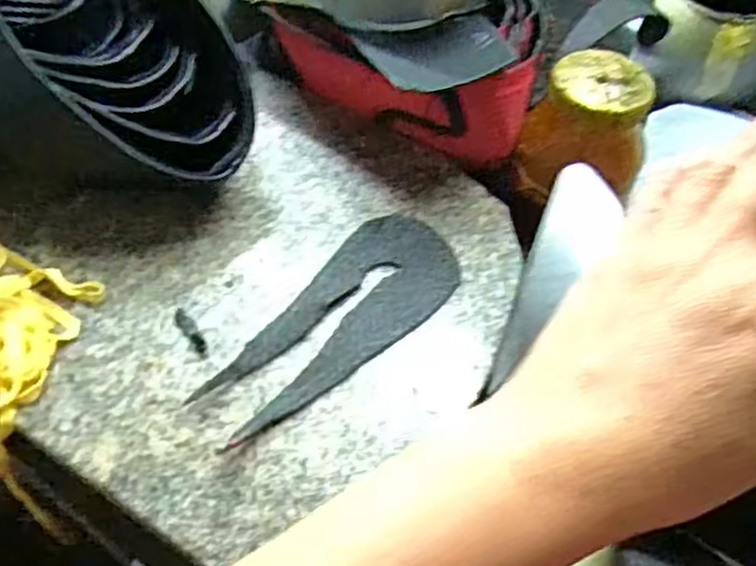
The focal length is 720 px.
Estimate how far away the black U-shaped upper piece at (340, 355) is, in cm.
37.2
